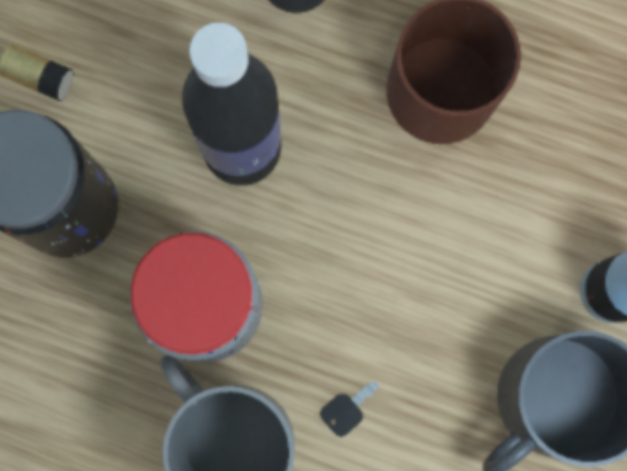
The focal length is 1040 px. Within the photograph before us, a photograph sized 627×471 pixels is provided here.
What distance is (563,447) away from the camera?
75.3cm

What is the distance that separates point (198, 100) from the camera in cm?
61.7

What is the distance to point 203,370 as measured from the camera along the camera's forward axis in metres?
0.760

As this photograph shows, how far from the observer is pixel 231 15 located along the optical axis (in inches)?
31.40

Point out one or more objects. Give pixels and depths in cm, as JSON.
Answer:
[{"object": "jar", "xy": [36, 183], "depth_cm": 62.7}]

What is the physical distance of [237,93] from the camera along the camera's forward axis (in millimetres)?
591

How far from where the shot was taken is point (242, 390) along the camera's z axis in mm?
651

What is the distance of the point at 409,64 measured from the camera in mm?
790

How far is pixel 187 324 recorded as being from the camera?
0.649 m
